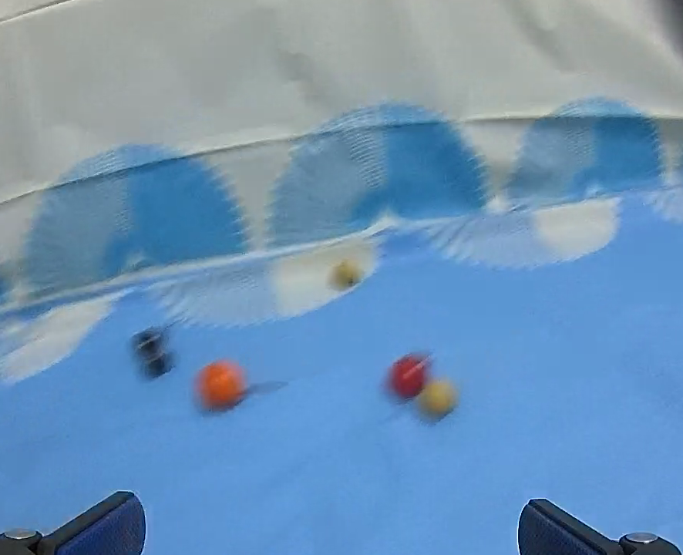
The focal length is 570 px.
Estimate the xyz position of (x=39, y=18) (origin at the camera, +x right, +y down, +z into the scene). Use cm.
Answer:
(-34.4, -31.5, 56.1)

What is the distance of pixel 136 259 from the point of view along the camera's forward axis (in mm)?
652

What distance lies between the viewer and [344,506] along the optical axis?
355 millimetres

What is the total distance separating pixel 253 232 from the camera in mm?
675

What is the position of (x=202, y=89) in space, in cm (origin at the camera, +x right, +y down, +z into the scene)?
(-15.5, -21.8, 62.4)

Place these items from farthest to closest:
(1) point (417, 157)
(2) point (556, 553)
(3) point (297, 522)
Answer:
(1) point (417, 157) → (3) point (297, 522) → (2) point (556, 553)

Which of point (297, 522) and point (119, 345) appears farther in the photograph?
point (119, 345)

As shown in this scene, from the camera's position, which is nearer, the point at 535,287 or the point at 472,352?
the point at 472,352

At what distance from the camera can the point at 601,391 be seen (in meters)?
0.413

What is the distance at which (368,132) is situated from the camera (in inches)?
26.16

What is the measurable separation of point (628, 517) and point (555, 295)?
0.265 metres

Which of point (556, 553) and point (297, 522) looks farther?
point (297, 522)

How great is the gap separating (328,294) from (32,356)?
1.071 feet

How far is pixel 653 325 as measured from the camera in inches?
18.64

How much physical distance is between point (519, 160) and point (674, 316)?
29.7 cm

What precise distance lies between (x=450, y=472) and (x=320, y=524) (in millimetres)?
95

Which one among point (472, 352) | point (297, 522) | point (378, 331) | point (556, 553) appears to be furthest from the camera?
point (378, 331)

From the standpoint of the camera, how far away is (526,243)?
2.056ft

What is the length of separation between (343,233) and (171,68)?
0.925ft

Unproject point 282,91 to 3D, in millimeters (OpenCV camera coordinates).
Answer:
(-66, -216, 641)

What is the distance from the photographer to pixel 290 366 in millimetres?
495

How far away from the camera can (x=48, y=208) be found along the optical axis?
0.612m

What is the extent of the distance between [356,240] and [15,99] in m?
0.443
